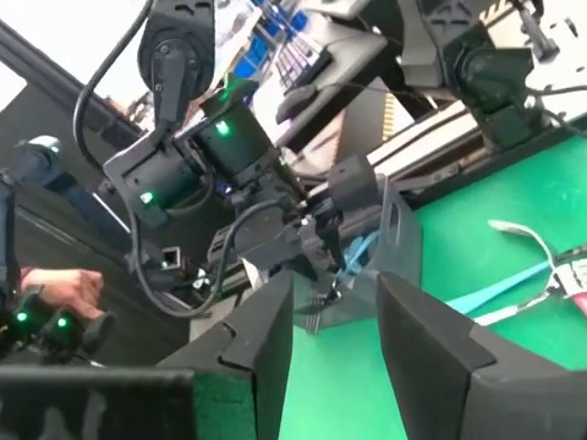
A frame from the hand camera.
The surface at (158, 263): more than 20 inches from the lens or not?

Yes.

Can you tell me whether the surface at (368, 304) or the surface at (350, 77) is closer to the camera?

The surface at (368, 304).

What distance separates the surface at (559, 163) from the camera?

~14.9 inches.

Estimate depth: the surface at (43, 93).

~17.5 inches.

The surface at (158, 263) is how far from the surface at (461, 248)?

~20.9 inches.

What is the depth value of the surface at (302, 405)?

~17.5 inches.

Give me the depth of the surface at (461, 248).

~16.0 inches.

